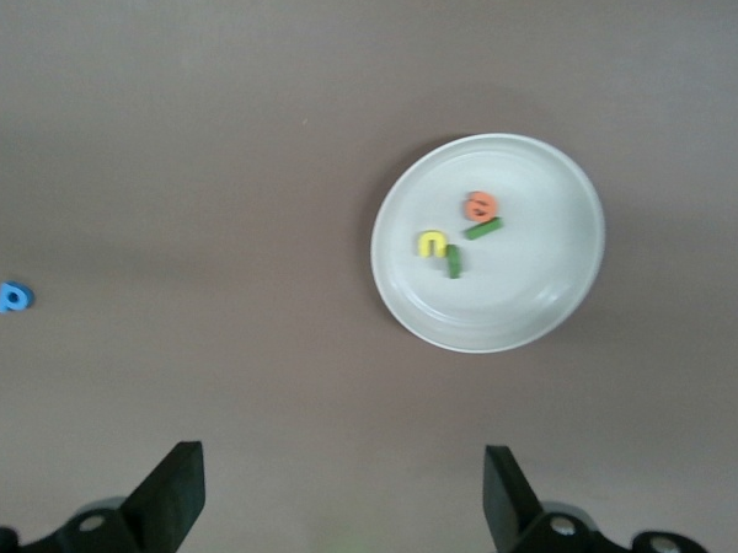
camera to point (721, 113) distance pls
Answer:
0.386 metres or so.
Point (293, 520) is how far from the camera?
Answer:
Somewhere near 0.559 metres.
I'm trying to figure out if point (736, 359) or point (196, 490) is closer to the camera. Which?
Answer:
Should be point (196, 490).
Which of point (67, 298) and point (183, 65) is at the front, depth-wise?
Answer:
point (183, 65)
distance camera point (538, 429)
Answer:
Around 0.501 metres.
